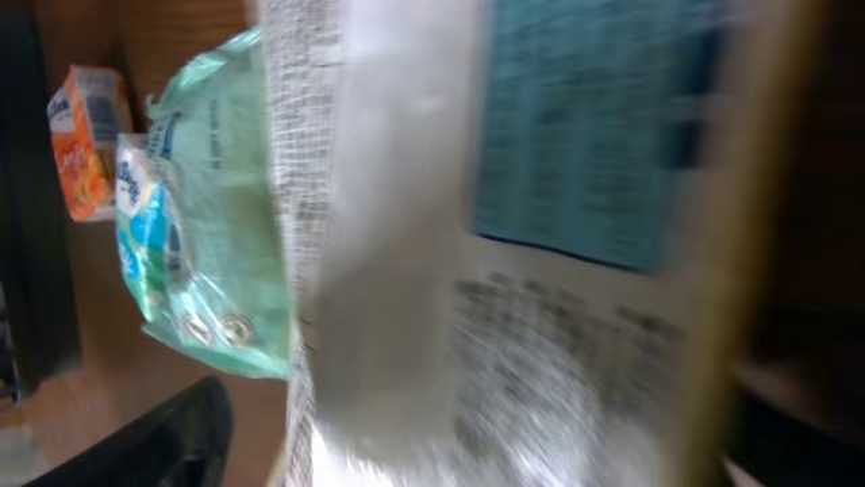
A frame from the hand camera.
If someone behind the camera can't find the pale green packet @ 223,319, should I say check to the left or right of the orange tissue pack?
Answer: right
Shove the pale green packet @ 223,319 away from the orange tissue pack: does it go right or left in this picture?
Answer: right
